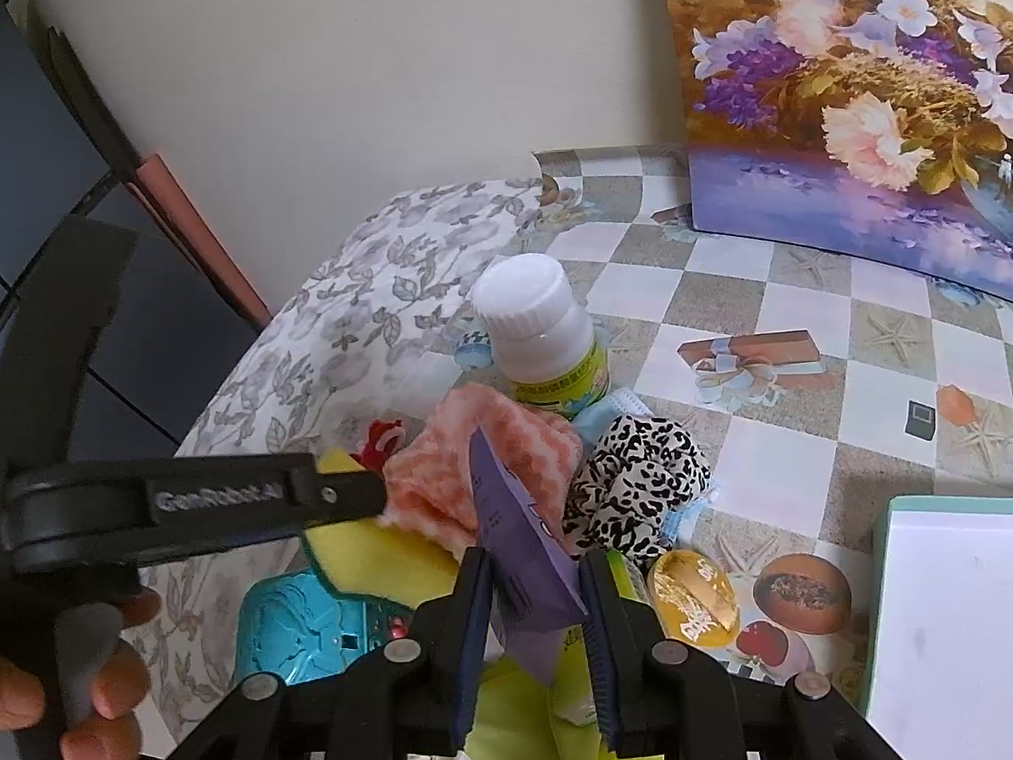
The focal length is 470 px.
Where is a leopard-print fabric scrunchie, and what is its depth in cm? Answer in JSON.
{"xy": [637, 488], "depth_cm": 21.8}
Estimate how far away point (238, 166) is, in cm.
78.0
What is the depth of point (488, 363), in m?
0.36
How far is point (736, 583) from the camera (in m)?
0.21
